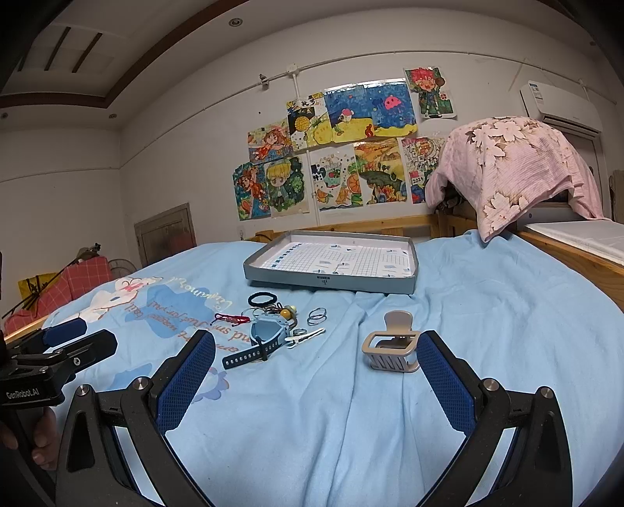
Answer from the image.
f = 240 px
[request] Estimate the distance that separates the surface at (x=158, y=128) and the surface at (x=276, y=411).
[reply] roughly 242 cm
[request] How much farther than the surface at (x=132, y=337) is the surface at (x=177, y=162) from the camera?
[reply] roughly 133 cm
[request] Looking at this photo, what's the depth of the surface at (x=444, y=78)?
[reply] roughly 94 cm
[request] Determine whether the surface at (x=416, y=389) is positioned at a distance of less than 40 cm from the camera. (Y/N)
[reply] Y
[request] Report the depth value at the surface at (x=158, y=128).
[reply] roughly 161 cm
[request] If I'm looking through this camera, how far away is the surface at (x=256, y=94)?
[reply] roughly 129 cm
